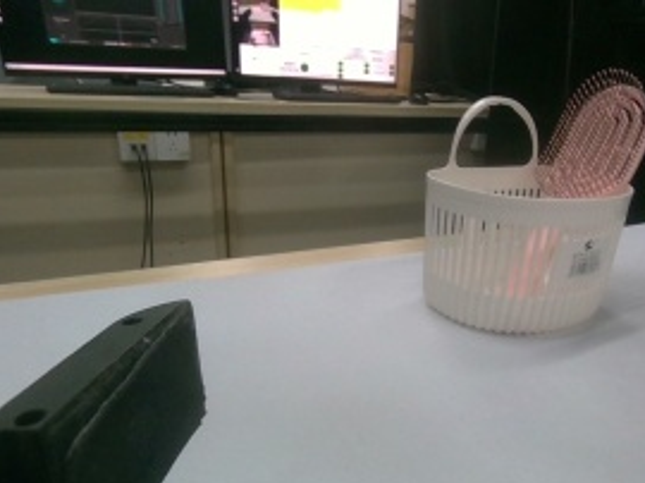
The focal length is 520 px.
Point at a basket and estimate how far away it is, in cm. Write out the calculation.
Pixel: (521, 245)
Edges: (427, 194), (615, 249)
Span in pixels = sqrt((615 - 427)^2 + (249 - 194)^2) = 196 px
Actual span: about 13.9 cm
Distance = focal length * actual span / span in pixels = 520 * 13.9 / 196 = 36.9 cm
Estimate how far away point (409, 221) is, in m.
1.779
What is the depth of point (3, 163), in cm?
119.1
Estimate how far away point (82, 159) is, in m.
1.260
